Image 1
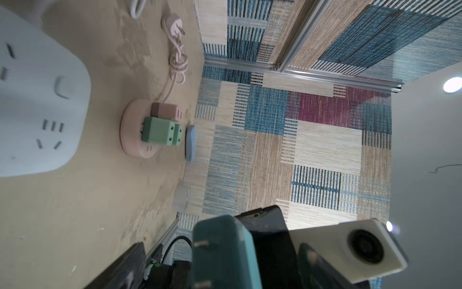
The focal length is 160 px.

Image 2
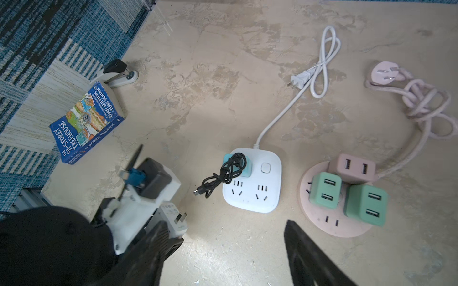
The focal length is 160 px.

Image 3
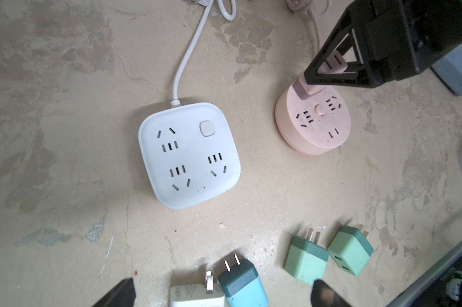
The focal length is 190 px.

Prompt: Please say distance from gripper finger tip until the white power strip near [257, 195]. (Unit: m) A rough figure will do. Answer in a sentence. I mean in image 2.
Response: It's 0.18 m.

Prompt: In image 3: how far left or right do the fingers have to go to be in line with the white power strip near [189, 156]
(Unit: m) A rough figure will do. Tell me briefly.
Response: 0.03 m to the left, approximately.

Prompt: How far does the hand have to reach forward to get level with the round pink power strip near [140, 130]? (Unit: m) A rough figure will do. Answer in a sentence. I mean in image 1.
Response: That'd be 0.18 m.

